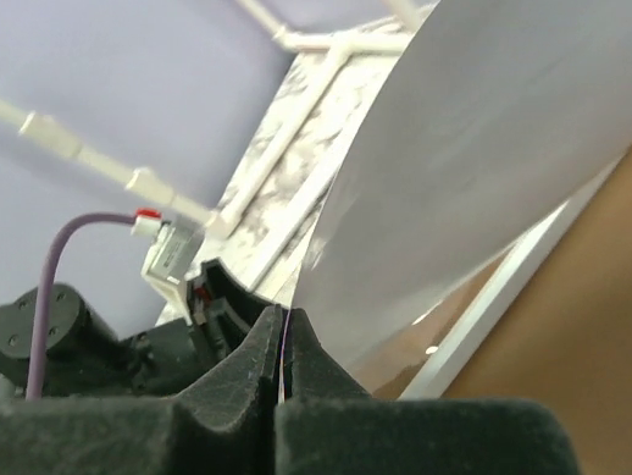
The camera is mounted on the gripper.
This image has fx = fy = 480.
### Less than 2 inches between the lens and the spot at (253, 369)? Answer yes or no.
no

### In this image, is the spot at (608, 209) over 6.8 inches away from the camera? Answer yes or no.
yes

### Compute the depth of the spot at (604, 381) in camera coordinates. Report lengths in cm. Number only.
34.7

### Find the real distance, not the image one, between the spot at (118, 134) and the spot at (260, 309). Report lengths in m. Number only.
0.511

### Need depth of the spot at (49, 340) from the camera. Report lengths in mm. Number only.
291

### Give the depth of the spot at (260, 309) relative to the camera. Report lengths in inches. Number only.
16.8

